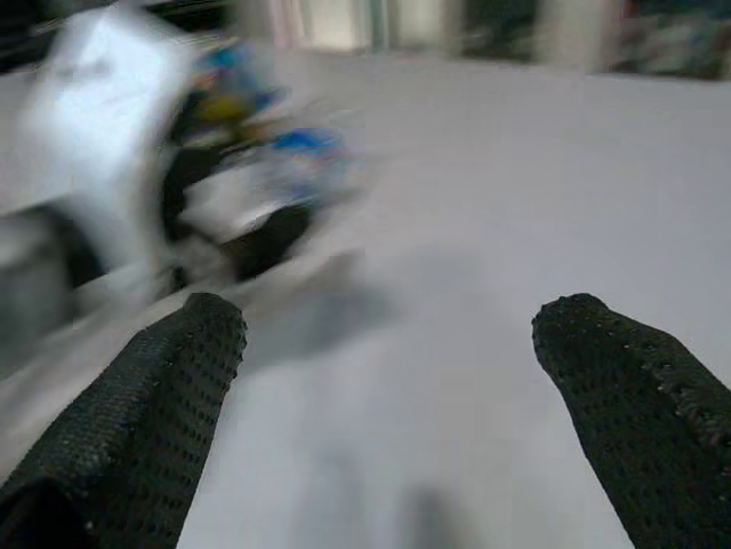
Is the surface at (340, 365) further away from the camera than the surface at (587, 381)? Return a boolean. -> true
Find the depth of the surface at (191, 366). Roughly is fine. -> about 0.08 m
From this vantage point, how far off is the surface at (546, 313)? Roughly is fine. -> about 0.10 m
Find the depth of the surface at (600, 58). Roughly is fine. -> about 0.94 m
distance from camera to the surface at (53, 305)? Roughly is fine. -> about 0.17 m
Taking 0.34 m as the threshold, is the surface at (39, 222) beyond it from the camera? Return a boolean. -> false
